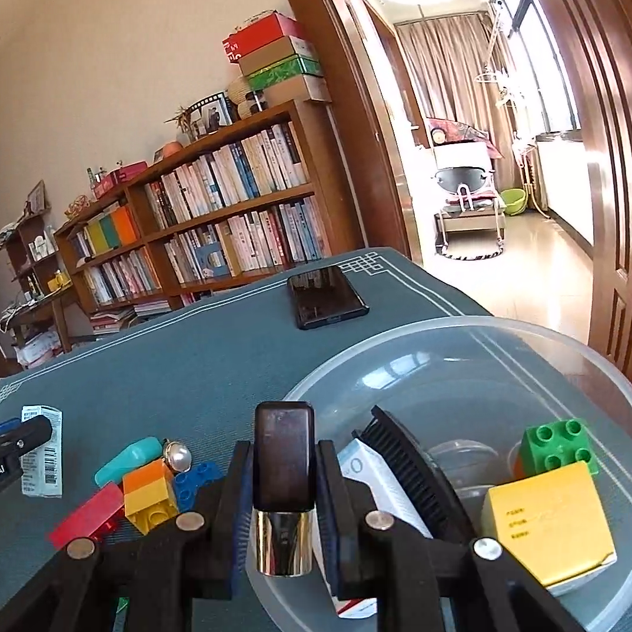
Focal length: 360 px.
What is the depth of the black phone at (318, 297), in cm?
42.4
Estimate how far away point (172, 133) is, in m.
1.25
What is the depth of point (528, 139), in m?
2.83
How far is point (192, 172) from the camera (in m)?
1.18
